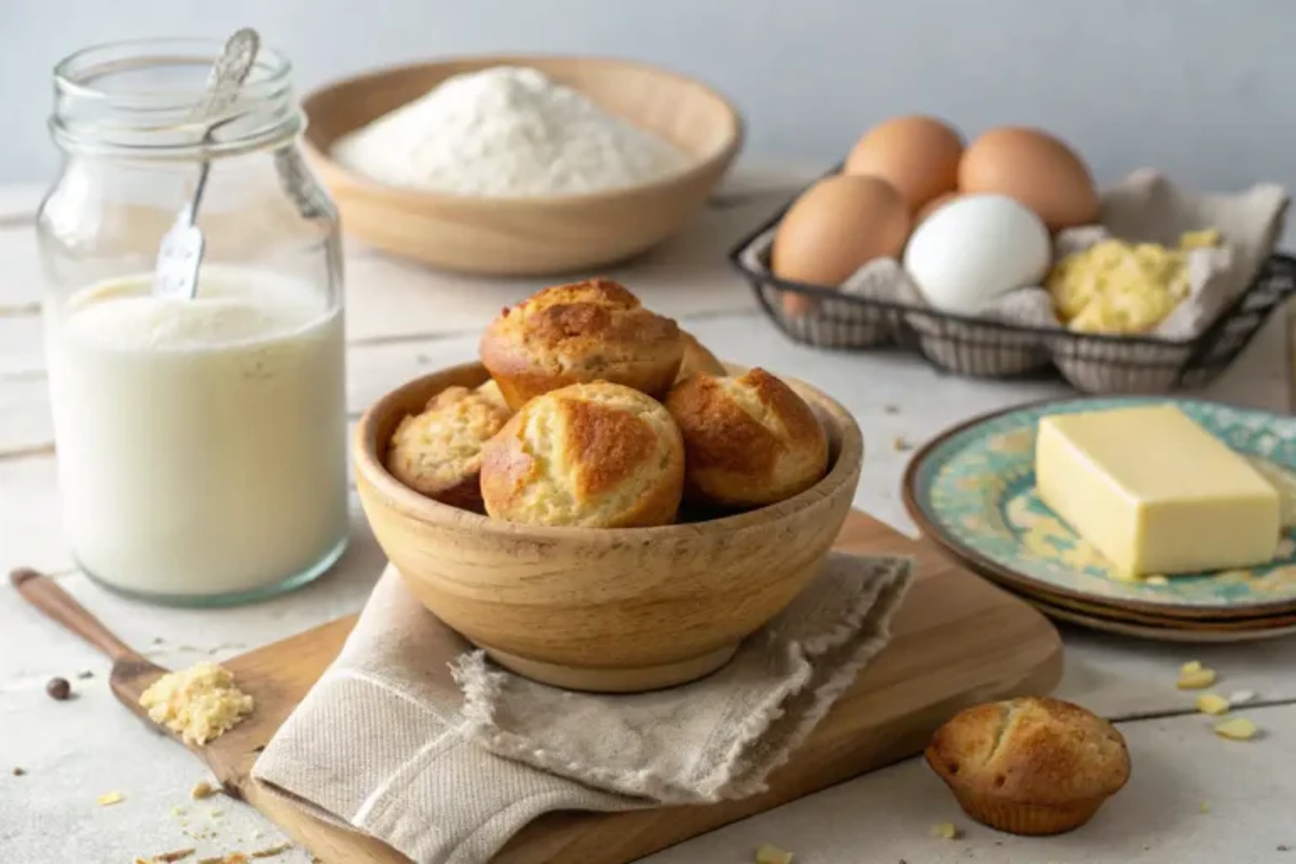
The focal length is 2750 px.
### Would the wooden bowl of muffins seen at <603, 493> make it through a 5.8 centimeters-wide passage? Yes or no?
No.

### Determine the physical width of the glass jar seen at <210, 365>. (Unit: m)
roughly 0.099 meters

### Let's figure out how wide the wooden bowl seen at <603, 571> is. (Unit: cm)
Roughly 12.6 centimeters.

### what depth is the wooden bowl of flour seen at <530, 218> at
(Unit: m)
1.176 meters, roughly.

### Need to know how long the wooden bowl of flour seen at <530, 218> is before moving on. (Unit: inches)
Probably 7.1 inches.

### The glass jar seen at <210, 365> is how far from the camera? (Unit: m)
Somewhere near 0.898 meters.

